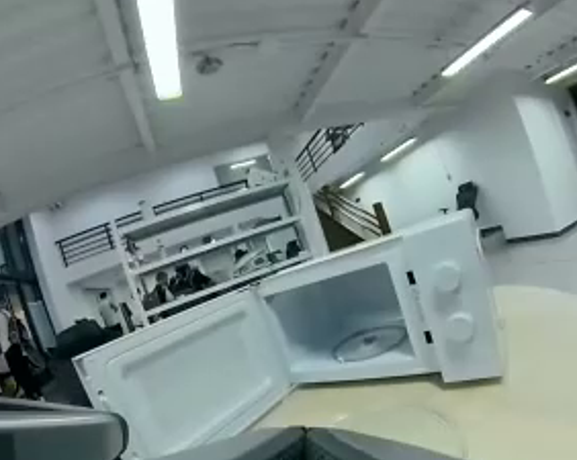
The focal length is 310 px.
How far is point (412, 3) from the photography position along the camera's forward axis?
2.473 m

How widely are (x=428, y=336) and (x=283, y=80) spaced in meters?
3.401

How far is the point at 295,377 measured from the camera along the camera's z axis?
24.15 inches

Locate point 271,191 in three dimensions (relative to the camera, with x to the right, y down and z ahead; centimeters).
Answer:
(-19.6, -43.5, 347.2)

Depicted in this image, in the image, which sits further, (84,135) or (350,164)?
(350,164)

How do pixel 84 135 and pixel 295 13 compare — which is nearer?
pixel 295 13

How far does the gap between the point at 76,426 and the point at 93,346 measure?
2.142 m

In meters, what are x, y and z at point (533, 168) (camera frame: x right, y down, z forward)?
(3.639, -1.036, 3.900)

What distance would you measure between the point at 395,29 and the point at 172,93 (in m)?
2.265

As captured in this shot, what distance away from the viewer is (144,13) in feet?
4.782

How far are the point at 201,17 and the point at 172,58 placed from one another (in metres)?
0.488

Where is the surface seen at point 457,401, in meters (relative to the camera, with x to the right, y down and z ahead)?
(0.245, 0.245, 0.367)

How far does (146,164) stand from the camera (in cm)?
344.3

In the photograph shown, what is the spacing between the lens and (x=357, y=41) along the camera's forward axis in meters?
2.631

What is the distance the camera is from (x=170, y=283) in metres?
3.389

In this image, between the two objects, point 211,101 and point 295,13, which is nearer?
point 295,13

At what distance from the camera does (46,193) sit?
3.092m

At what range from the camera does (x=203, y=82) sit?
285.2 centimetres

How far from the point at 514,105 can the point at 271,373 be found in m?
5.190

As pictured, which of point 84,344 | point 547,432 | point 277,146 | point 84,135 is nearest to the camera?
point 547,432

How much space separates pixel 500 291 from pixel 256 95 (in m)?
3.316

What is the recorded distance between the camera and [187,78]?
270.0cm

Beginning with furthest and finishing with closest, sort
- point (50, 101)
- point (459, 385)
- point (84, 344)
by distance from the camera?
point (50, 101), point (84, 344), point (459, 385)
